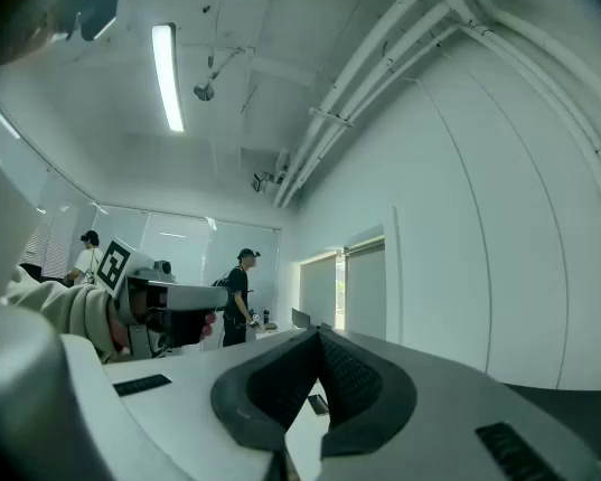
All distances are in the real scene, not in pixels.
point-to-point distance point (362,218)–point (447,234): 0.67 metres.
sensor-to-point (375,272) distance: 1.13 metres.
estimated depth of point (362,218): 1.20 metres.
